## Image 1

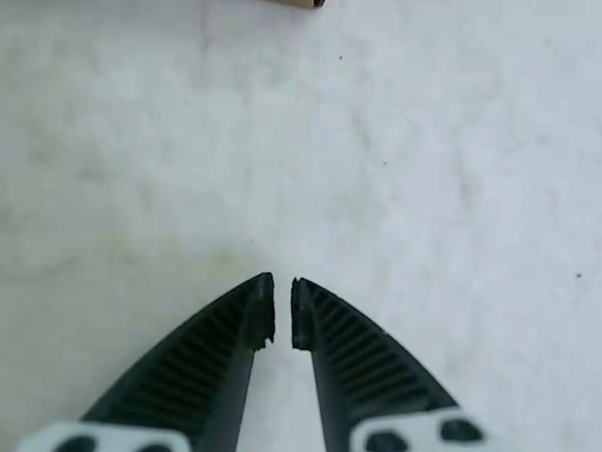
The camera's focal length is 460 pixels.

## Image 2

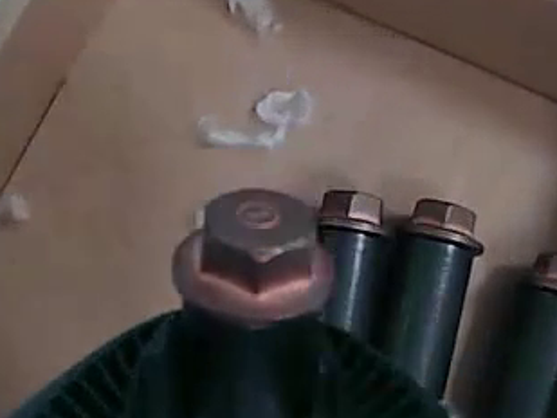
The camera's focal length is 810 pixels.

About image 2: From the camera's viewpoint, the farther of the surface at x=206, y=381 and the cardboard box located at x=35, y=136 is the cardboard box located at x=35, y=136.
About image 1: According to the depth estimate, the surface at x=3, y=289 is 13 cm from the camera.
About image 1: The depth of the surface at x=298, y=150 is 15 cm.
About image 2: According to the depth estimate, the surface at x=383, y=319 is 21 cm from the camera.
